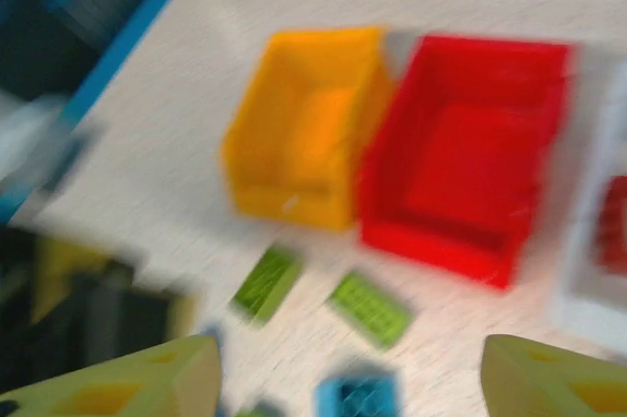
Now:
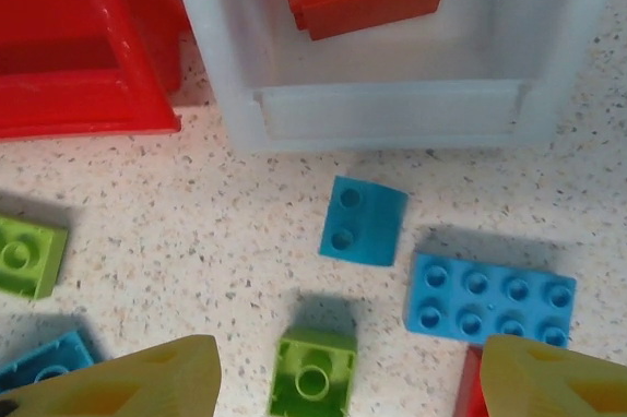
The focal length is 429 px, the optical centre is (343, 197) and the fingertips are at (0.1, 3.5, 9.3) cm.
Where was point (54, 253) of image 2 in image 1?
[400, 330]
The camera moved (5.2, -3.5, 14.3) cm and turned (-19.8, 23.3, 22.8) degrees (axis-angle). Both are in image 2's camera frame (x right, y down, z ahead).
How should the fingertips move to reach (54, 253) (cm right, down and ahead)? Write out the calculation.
Same point in image 1: (400, 330)
Lens distortion: small
Without the rotation = (400, 330) rotated by (19.8, -23.3, -22.8) degrees = (244, 184)
Parallax in x = 244 − 54 = 190 px
Pixels from centre = 244 − 343 = -99 px
Depth = (focal length × move right − pixels from centre × move ahead) / parallax = (429 × 5.2 − (-99) × 14.3) / 190 = (2230.8 − (-1415.7)) / 190 = 3646.5 / 190 = 19.2 cm
Right of the camera ≈ -13.1 cm
Down from the camera ≈ 2.6 cm
From the fingertips = (right, down, depth) − fingertips = (-13.1, 2.6, 19.2) − (0.1, 3.5, 9.3) = (-13.2, -0.9, 9.9) cm
Between the fingers? no
